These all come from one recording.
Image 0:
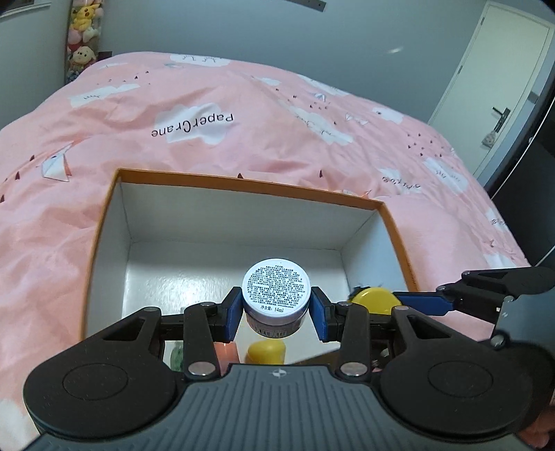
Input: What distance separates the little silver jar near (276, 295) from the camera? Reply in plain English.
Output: About 13.2 cm from the camera.
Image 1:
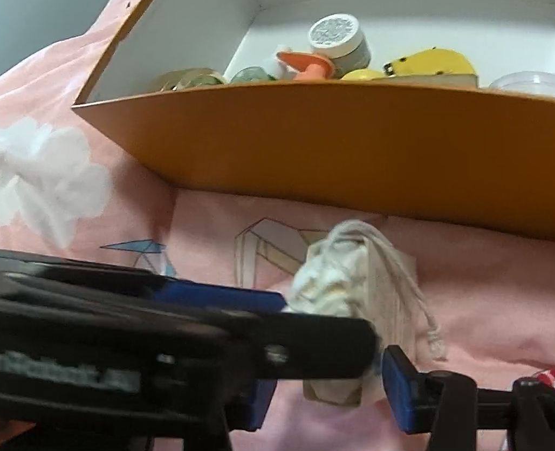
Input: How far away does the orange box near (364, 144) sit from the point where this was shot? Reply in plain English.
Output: Looks like 17.2 cm.
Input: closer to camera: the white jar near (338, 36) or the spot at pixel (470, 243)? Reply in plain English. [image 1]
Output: The nearer one is the spot at pixel (470, 243).
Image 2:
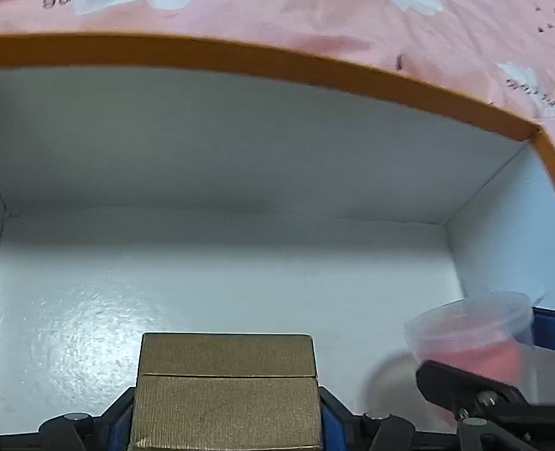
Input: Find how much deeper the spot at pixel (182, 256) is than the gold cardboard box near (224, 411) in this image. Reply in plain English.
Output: Around 11.7 cm, I think.
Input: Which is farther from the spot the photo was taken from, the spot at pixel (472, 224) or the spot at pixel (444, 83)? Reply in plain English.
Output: The spot at pixel (444, 83), by depth.
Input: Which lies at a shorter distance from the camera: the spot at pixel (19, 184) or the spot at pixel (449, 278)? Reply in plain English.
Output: I'd say the spot at pixel (19, 184).
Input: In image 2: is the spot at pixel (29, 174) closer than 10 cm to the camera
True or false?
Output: False.
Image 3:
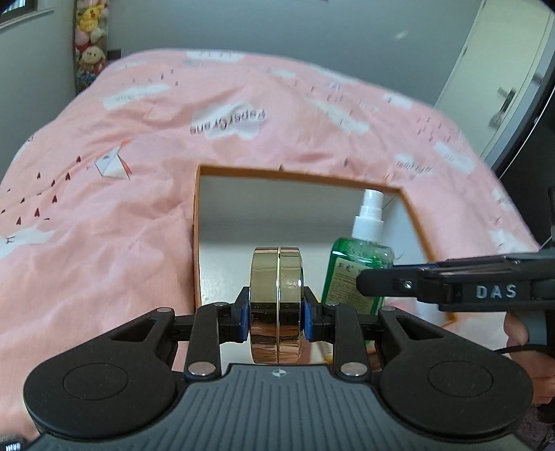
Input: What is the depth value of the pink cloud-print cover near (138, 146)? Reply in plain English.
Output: 37.6 cm, roughly.
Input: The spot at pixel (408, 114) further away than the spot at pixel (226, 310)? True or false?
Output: True.
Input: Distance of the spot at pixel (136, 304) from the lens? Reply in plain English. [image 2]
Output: It's roughly 21.3 cm from the lens.
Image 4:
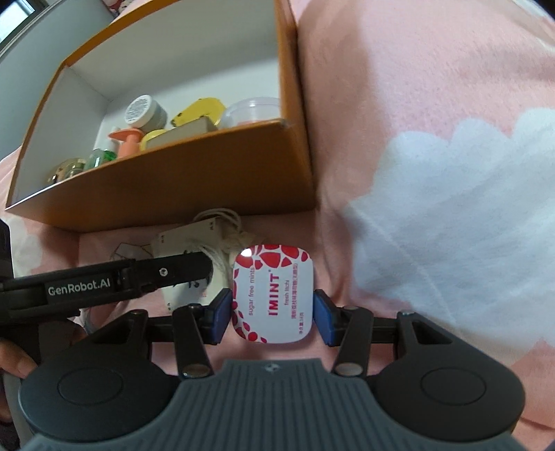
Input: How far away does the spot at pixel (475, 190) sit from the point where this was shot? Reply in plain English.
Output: It's about 6.9 cm away.
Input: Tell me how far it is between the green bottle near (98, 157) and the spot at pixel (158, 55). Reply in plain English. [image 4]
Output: My estimate is 14.9 cm.
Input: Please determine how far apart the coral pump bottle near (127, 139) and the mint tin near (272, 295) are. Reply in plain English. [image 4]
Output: Looks like 23.2 cm.
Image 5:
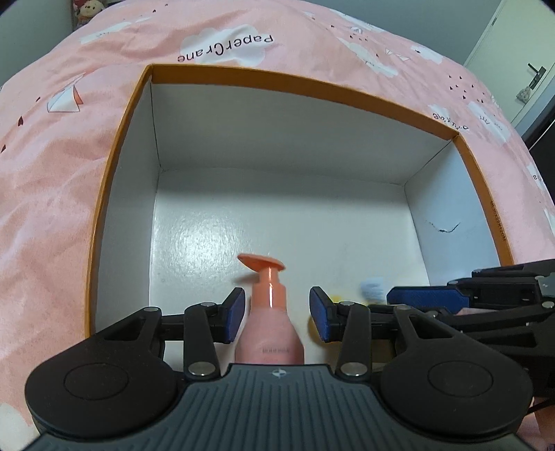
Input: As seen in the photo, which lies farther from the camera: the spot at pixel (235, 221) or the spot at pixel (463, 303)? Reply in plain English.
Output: I'd go with the spot at pixel (235, 221).
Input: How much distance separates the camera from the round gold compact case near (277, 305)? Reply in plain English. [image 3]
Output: 12.2 cm or so.
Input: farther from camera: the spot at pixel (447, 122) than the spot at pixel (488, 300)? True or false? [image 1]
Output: False.
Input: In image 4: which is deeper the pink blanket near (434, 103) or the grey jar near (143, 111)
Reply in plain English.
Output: The grey jar, it's more distant.
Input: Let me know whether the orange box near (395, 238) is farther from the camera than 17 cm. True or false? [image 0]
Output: True.
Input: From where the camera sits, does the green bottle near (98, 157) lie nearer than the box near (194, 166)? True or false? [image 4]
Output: False.
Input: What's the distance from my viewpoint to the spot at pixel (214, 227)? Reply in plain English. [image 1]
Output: 27.3 cm from the camera.
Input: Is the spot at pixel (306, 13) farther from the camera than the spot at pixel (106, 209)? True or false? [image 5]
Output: True.
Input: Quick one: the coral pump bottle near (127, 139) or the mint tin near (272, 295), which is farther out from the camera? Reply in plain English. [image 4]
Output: The coral pump bottle sits farther back.
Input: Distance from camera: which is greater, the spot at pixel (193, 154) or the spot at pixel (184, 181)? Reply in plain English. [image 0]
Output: The spot at pixel (193, 154) sits farther back.
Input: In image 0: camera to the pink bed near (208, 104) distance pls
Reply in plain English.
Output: About 47.6 cm from the camera.
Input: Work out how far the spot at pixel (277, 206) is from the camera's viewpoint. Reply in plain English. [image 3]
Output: It's roughly 35.3 cm from the lens.
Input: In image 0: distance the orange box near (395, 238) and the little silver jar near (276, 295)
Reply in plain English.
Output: I get 20.1 cm.
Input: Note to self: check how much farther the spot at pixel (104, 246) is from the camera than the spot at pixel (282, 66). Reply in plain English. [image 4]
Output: Just about 13.3 cm.
